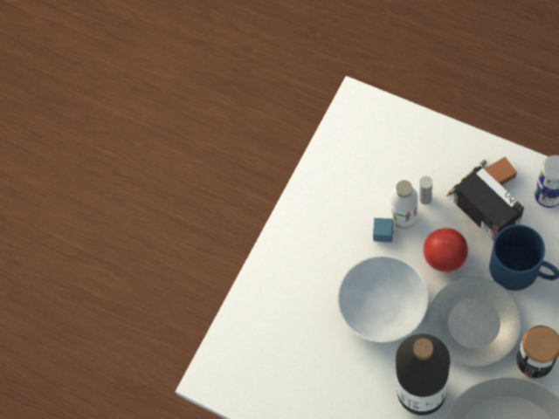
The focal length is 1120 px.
In this image, the depth of the block seen at [501, 171] is roughly 214 cm.
The scene depth at the mug seen at [519, 257] is 209 cm.
From where the picture was taken, the bottle seen at [404, 205] is about 204 cm away.
Along the camera's viewing axis, the surface at [536, 260] is 209 cm out.
The camera sees the surface at [540, 358] at a depth of 190 cm.
Looking at the surface at [546, 147] and the surface at [210, 336], the one further back is the surface at [546, 147].
The box seen at [487, 202] appears at a camera distance of 206 cm.
